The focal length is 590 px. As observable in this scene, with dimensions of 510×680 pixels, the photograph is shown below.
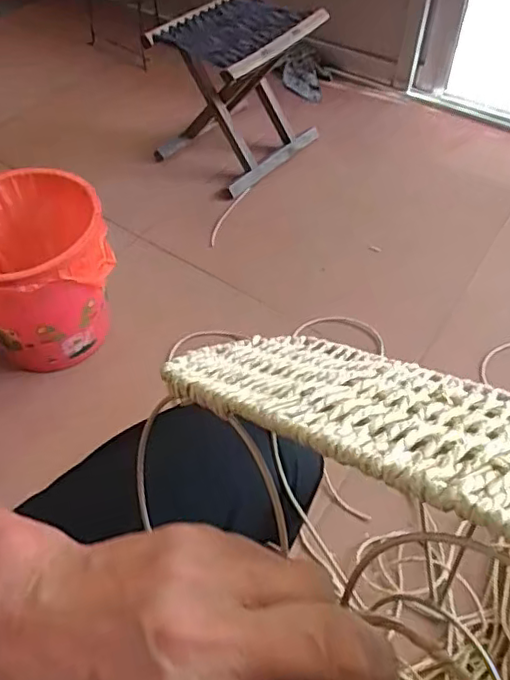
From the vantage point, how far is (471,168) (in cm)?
131.4

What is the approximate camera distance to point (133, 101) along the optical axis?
59.86 inches

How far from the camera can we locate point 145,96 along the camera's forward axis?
1523 millimetres

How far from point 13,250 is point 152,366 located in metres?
0.307

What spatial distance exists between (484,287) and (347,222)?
30.2 centimetres

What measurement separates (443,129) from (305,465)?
4.124 feet

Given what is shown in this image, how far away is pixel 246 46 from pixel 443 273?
0.598m

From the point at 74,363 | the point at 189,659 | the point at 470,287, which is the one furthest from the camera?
the point at 470,287

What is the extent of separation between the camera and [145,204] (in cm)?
124.4

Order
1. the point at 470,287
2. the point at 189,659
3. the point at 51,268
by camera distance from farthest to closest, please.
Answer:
1. the point at 470,287
2. the point at 51,268
3. the point at 189,659

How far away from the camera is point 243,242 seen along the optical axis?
48.09 inches

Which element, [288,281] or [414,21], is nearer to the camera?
[288,281]

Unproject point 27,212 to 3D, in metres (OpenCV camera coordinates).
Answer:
(-0.375, -0.211, 0.943)

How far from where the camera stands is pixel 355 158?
134.0 centimetres

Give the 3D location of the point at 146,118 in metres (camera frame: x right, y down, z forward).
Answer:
(-0.294, -0.601, 1.528)

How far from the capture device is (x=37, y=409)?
98.6cm

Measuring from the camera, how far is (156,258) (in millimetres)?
1145

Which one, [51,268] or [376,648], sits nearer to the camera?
[376,648]

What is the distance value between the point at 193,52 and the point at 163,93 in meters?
0.403

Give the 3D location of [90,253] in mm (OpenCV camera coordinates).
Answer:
(-244, -130, 861)

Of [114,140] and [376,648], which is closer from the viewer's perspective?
[376,648]

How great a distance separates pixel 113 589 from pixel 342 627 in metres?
0.082

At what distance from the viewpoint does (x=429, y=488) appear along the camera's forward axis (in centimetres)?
20.1
